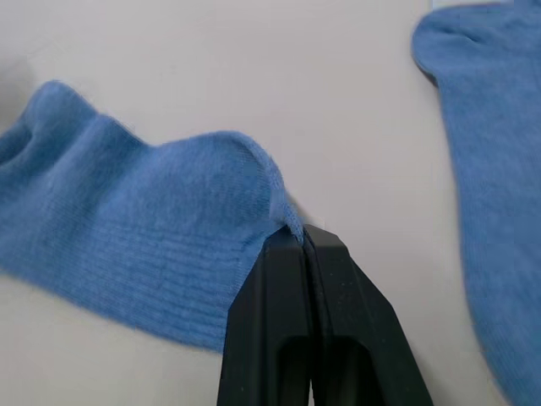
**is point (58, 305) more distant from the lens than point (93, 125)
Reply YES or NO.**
NO

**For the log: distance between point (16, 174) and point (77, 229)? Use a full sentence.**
The straight-line distance between point (16, 174) and point (77, 229) is 4.4 cm.

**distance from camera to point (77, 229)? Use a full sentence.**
Seen from the camera, point (77, 229) lies at a depth of 12.2 cm.

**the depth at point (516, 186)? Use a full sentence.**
The camera is separated from point (516, 186) by 11.2 cm.

